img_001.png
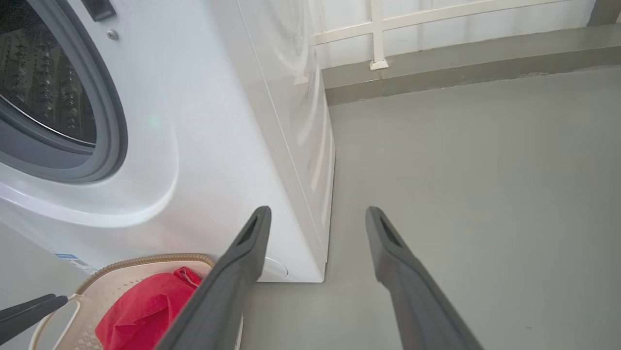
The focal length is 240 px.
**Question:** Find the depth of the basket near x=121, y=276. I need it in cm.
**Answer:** ~44.4 cm.

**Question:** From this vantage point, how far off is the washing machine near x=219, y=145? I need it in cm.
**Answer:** ~23.9 cm.

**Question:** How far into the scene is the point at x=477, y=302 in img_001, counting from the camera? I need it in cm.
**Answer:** ~38.3 cm.

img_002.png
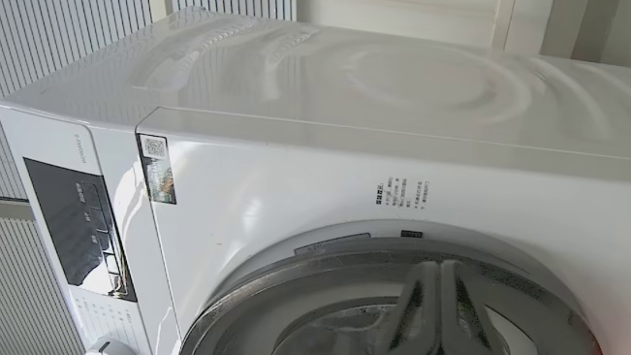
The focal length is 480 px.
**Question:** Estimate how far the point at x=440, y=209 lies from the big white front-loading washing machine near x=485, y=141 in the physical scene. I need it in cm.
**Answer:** ~7.9 cm.

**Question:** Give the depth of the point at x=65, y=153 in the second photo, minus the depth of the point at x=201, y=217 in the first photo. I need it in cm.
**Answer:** 14.4 cm.

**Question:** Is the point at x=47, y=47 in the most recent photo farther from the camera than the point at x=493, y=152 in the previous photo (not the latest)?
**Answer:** Yes.

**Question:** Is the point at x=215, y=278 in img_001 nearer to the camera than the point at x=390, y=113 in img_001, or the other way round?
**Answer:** The point at x=215, y=278 in img_001.

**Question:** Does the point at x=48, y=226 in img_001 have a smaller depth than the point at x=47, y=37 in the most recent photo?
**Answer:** Yes.

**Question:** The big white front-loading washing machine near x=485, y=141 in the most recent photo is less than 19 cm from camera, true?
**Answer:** No.

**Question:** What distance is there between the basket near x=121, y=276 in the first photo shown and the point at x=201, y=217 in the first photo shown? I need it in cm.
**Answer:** ~26.5 cm.

